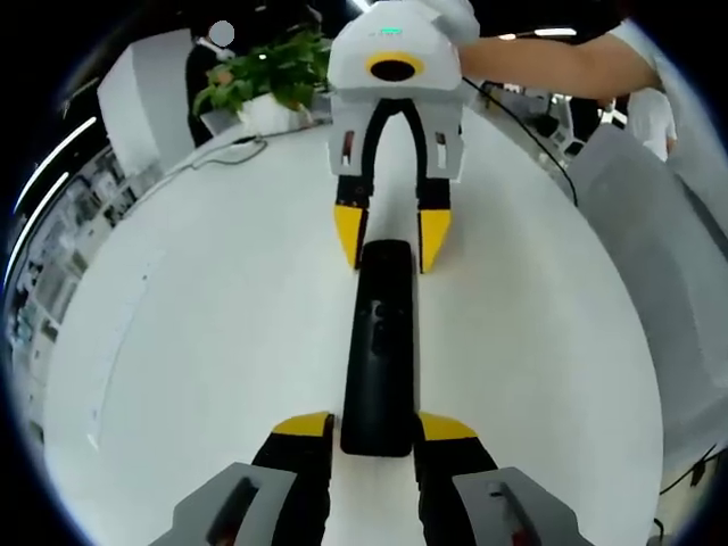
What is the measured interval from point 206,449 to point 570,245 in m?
0.38

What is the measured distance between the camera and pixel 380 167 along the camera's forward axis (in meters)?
0.30

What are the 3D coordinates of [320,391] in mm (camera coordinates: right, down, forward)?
(-35, 62, 138)

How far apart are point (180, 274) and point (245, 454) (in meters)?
0.22

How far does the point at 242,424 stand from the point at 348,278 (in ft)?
0.45

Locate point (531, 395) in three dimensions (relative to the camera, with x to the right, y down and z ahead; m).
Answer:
(0.101, 0.067, 0.122)

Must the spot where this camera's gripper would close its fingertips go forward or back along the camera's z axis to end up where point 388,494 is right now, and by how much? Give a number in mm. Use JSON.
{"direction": "back", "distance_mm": 26}

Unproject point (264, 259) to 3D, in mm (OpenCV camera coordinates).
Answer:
(-106, -30, 210)

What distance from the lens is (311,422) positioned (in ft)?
0.29

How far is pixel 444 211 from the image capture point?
0.16m

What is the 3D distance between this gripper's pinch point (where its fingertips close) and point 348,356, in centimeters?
3.2

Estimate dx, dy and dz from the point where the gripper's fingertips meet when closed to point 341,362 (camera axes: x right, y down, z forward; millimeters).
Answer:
(-19, -5, 25)

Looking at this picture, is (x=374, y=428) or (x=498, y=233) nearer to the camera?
(x=374, y=428)

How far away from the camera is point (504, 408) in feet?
0.40

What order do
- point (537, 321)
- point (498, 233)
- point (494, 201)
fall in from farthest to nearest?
1. point (494, 201)
2. point (498, 233)
3. point (537, 321)

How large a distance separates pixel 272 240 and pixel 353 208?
0.365ft

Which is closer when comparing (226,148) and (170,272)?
(170,272)

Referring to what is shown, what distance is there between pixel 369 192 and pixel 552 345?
17.2cm

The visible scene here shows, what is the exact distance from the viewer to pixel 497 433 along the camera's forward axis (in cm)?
11.2

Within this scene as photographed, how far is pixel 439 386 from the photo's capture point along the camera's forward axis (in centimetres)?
13.5

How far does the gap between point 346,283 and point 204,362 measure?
13.5 cm

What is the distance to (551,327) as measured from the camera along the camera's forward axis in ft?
0.49

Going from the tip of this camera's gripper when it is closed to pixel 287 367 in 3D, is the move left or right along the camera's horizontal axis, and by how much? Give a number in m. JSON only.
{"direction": "left", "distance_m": 0.057}

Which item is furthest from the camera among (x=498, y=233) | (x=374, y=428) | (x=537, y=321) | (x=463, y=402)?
(x=498, y=233)

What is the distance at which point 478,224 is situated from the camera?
0.22m

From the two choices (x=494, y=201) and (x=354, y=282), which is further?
(x=494, y=201)

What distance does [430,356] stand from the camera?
14.7 centimetres
